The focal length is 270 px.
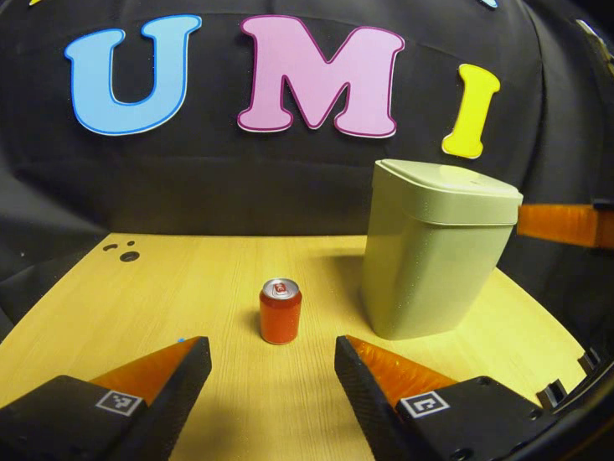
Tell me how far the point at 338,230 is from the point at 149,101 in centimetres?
59.6

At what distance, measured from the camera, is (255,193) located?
0.627 m

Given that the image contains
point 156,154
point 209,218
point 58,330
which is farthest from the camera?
point 209,218

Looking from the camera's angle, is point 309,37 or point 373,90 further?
point 373,90

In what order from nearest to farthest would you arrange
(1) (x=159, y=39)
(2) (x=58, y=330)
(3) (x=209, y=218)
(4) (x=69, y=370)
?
1. (4) (x=69, y=370)
2. (2) (x=58, y=330)
3. (1) (x=159, y=39)
4. (3) (x=209, y=218)

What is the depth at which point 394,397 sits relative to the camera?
87 mm

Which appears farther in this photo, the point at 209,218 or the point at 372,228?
the point at 209,218

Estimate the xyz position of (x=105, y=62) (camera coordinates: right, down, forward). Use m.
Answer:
(-0.424, -0.424, 0.348)

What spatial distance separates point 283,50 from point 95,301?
696mm

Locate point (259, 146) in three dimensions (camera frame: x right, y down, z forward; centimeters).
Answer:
(-10.1, -20.9, 55.3)

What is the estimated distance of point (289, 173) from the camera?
0.607 meters

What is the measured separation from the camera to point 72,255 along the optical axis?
23.00 inches

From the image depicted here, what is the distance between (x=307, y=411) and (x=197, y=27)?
77.7cm

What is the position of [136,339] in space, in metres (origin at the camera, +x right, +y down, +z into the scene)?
(-0.267, 0.207, 0.337)

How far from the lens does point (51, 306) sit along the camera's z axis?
1.104ft

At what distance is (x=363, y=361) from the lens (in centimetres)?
12.3

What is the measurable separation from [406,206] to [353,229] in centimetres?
44.0

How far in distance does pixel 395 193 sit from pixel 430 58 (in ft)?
1.504

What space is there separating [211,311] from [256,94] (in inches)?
19.38

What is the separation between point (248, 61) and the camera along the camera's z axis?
1.431 ft

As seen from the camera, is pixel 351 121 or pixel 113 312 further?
pixel 351 121

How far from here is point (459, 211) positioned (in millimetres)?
262

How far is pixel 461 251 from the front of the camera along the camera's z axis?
0.970 ft
